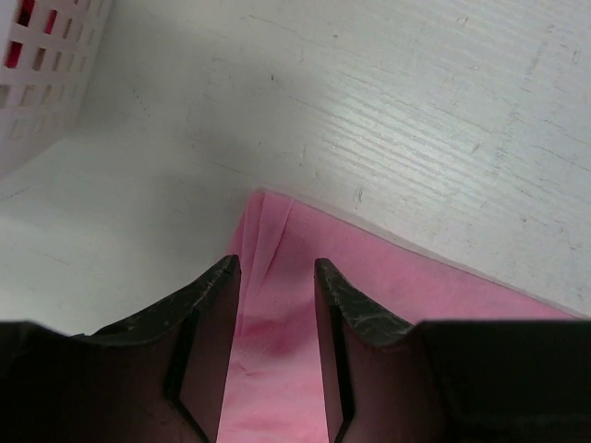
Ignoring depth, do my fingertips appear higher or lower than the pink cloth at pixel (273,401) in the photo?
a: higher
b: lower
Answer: a: higher
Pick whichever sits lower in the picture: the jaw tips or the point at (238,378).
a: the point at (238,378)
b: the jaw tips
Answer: a: the point at (238,378)
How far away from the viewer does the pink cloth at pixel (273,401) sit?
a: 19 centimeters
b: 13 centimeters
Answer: a: 19 centimeters
